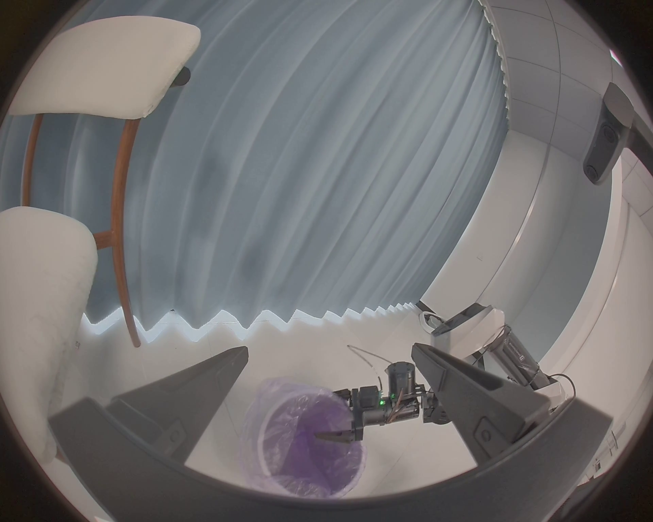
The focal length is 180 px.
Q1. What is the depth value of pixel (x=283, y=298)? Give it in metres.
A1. 0.793

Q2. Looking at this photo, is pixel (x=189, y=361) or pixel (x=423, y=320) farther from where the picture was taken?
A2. pixel (x=423, y=320)

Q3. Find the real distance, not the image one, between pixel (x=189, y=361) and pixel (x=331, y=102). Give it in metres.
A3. 0.923

